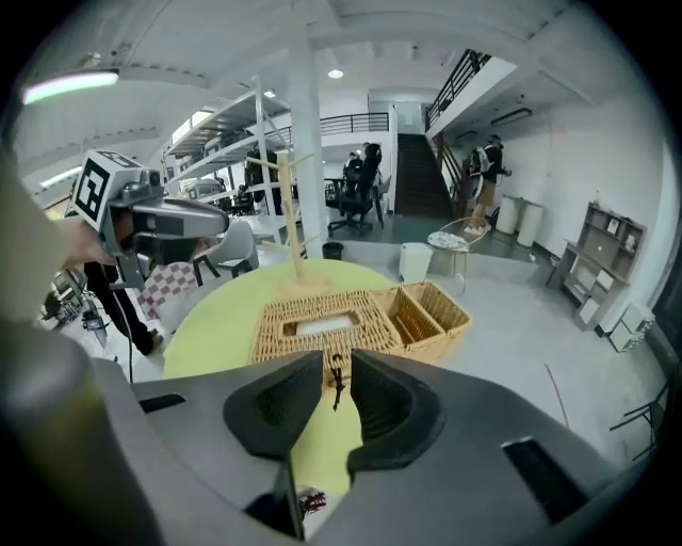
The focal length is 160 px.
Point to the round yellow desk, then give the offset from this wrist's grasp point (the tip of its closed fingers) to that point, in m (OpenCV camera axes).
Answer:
(214,321), offset (-0.315, 0.081, 0.239)

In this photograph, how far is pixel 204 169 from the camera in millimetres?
1502

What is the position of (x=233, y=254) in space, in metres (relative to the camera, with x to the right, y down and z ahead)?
(-0.776, -0.114, 1.062)

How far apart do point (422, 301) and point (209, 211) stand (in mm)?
388

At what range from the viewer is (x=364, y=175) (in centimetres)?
170.8

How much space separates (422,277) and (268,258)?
1.823 metres

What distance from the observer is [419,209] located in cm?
316.2

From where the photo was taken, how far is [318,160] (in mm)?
1522

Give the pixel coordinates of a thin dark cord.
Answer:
(338, 387)

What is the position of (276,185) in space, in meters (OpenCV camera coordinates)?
(-0.589, -0.795, 1.355)

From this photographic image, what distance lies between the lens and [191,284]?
1.245 metres

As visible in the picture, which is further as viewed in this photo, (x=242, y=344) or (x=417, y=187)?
(x=417, y=187)

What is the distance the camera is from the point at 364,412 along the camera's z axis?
0.073m

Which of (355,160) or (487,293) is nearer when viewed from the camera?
(487,293)

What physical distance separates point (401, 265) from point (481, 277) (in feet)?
3.808

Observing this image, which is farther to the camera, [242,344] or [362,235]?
[362,235]

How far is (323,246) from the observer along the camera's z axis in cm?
196.7

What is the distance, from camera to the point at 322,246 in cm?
195.7

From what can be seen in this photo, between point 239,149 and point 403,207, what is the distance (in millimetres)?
3129

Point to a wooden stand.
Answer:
[290,227]
